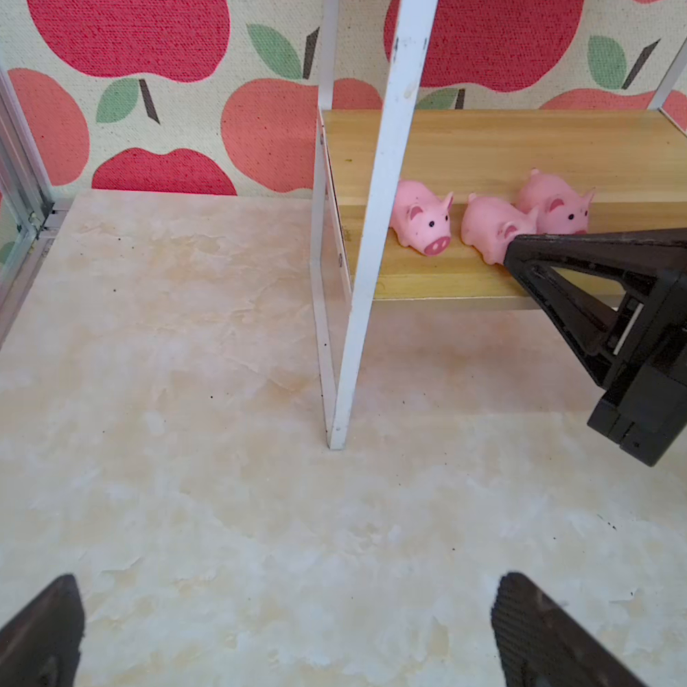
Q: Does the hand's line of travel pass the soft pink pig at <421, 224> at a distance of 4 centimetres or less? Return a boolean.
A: False
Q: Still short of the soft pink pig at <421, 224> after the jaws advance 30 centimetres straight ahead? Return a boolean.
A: False
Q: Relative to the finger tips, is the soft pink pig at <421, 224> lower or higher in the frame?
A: Higher
